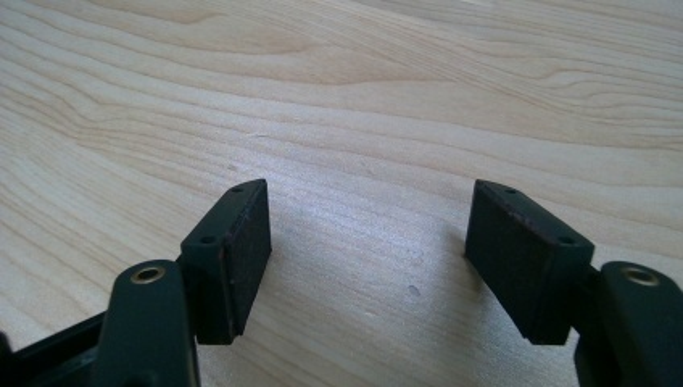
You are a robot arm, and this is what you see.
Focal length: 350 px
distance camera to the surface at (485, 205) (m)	0.083
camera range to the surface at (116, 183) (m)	0.118
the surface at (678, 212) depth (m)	0.112
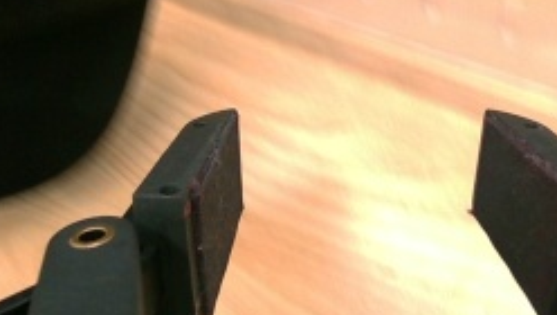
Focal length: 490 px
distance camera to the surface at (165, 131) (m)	0.259
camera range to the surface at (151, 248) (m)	0.073
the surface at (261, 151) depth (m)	0.239
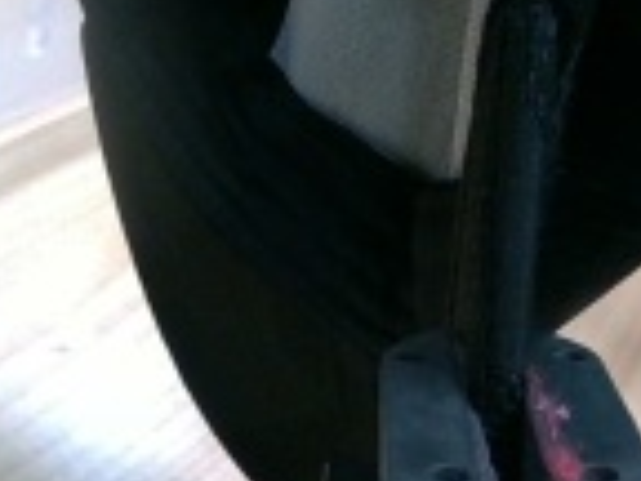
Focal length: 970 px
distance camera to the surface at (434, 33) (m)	0.115
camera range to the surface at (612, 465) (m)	0.080
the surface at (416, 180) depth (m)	0.131
